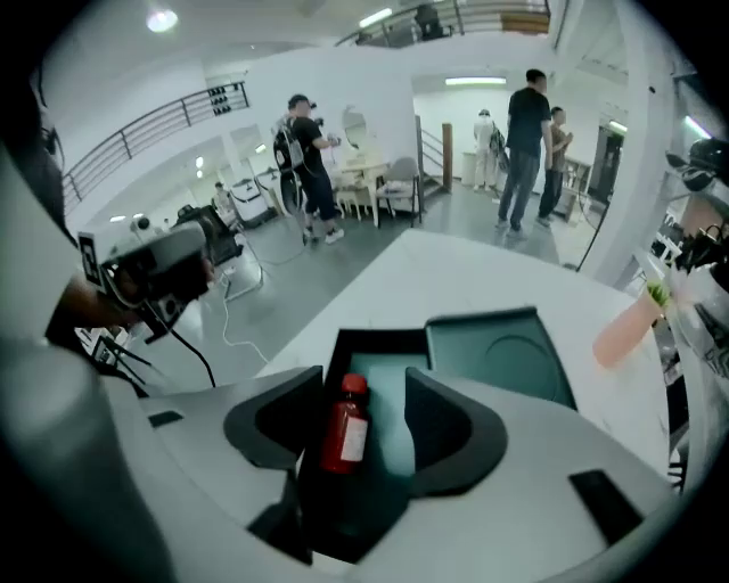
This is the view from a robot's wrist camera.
### Estimate how far from the lens the open dark green box at (393, 393) is. (Unit: centimetres) Return JSON.
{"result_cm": 21}

### Tell me how far into the scene point (366, 238) sits, measured from the camera. (Unit: centimetres) Return JSON.
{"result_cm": 215}

### Camera distance of the small red bottle at (344, 425) in centimetres? Return JSON.
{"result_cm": 16}

### Tell me the distance from the viewpoint to point (214, 350). (Unit: centimetres) Return JSON.
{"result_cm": 128}

### From this vantage point, how far off is point (220, 338) in centimetres? Return JSON.
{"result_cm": 137}

